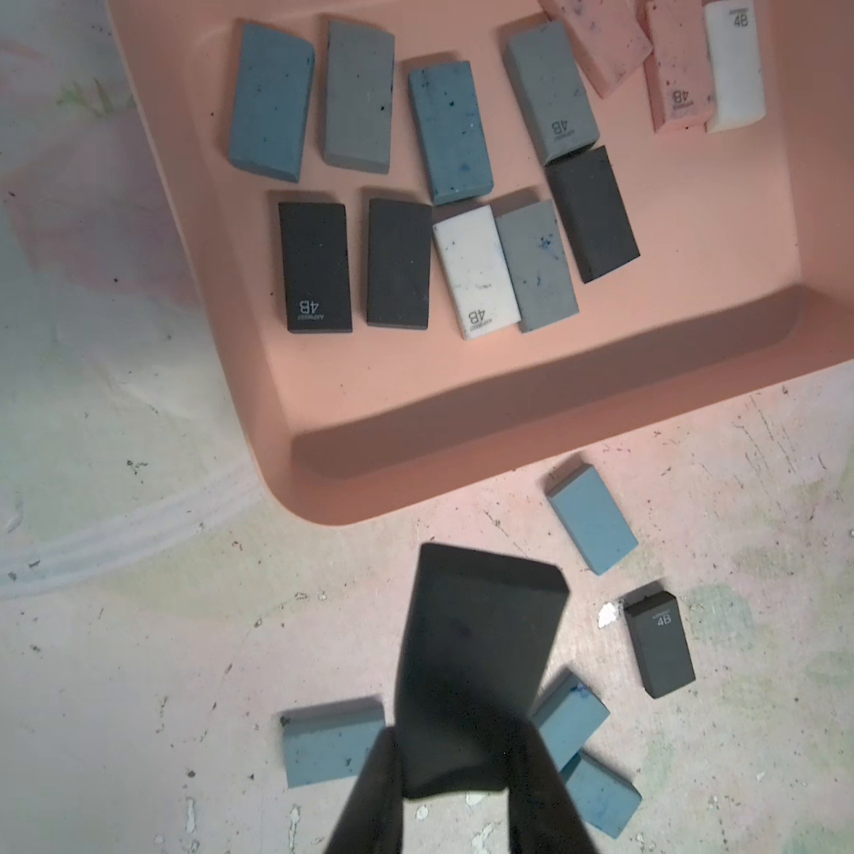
After turning this image a quarter turn counterclockwise, is the charcoal rectangular rubber eraser at (312,220) above or below the black eraser at (653,615)?
Below
To grab the charcoal rectangular rubber eraser at (312,220) from the side while staying clear of the black eraser at (653,615), approach from its left or right side, camera's view?
Left
With pixel rows counted downward from the top edge, which has the larger row number, the black eraser at (653,615) or the charcoal rectangular rubber eraser at (312,220)?
The black eraser
